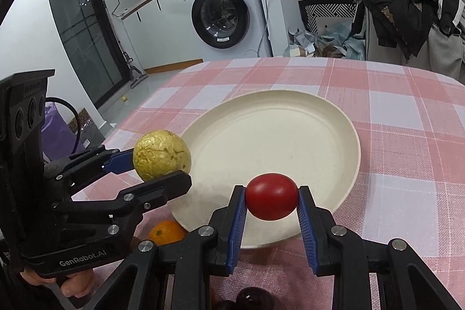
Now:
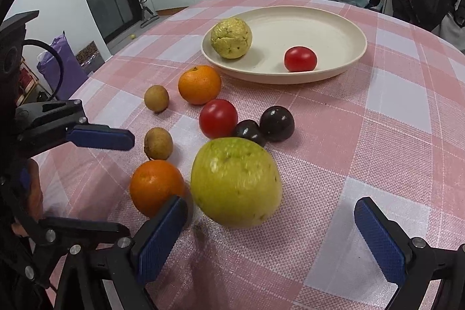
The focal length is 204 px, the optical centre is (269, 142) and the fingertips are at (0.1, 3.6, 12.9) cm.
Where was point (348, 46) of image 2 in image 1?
[337, 153]
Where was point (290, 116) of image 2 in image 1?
[267, 296]
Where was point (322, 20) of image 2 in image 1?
[303, 105]
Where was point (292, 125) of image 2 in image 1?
[270, 307]
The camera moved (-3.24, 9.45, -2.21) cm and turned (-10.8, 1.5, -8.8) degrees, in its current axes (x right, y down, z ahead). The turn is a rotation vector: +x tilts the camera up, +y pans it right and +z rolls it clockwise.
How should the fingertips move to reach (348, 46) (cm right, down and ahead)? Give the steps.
In image 1: (337, 153)
Lens distortion: too large to triangulate
Depth by eye ≈ 20.6 cm
Right of the camera ≈ 9.1 cm
Down from the camera ≈ -11.2 cm
Offset = (right, down, depth) - fingertips = (9.1, -11.2, 20.6) - (0.1, 3.6, 12.9) = (9.0, -14.8, 7.7) cm
Between the fingers? no
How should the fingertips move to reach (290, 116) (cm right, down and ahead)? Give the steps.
In image 1: (267, 296)
Lens distortion: too large to triangulate
Depth by eye ≈ 13.2 cm
Right of the camera = (x - centre x) · depth / focal length = (290 - 269) · 13.2 / 204 = 1.4 cm
Down from the camera = (y - centre y) · depth / focal length = (116 - 142) · 13.2 / 204 = -1.7 cm
Offset = (right, down, depth) - fingertips = (1.4, -1.7, 13.2) - (0.1, 3.6, 12.9) = (1.3, -5.3, 0.3) cm
Between the fingers? no
